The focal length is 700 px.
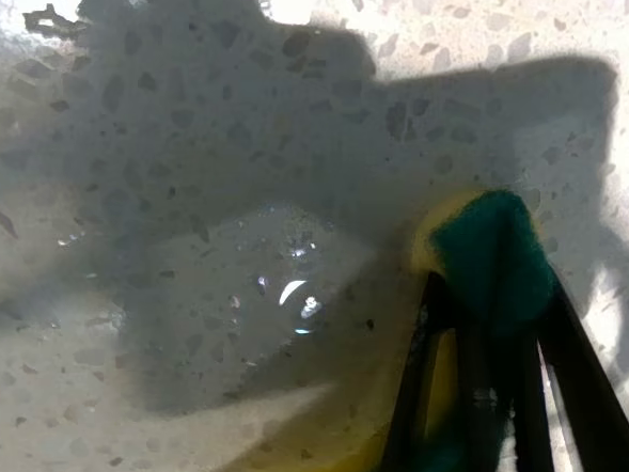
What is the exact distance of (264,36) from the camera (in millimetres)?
117

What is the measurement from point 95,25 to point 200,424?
0.08 metres

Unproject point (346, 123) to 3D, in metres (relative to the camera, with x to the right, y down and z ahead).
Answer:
(0.006, -0.019, 0.124)

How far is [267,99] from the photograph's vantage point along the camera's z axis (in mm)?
121

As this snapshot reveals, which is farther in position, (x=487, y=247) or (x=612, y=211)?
(x=612, y=211)

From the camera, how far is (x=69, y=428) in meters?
0.14

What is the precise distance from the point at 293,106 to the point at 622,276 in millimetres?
78

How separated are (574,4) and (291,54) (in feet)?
0.16

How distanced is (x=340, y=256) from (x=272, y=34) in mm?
41

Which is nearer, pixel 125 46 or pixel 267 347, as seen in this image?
pixel 125 46

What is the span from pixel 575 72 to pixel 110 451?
0.12 meters

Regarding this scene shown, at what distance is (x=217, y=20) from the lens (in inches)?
4.56

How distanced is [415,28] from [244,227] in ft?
0.15

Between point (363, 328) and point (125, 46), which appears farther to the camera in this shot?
point (363, 328)

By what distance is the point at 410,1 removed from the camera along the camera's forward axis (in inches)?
4.62

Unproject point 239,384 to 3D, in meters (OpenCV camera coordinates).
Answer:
(-0.014, 0.030, 0.142)

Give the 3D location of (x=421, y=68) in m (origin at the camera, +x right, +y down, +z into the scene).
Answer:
(0.019, -0.028, 0.122)

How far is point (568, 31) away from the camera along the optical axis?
0.12 metres

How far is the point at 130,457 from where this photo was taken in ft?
0.48

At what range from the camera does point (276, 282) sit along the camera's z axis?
0.438 ft

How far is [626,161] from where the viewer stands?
0.13 m
